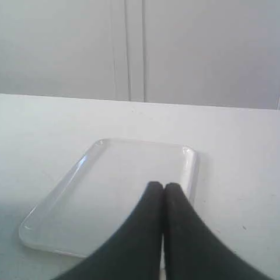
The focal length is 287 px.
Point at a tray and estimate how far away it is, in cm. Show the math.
Location: (112, 193)
Endpoints: (19, 237), (189, 148)
Size in the image = √((189 - 19)² + (237 - 148)²) = 192 px
Physical size ≈ 29.9 cm
Distance from the camera = focal length × physical size / size in the image = 287 × 29.9 / 192 = 44.7 cm
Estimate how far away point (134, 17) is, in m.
0.814
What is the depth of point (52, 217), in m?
0.383
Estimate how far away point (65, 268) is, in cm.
31.4
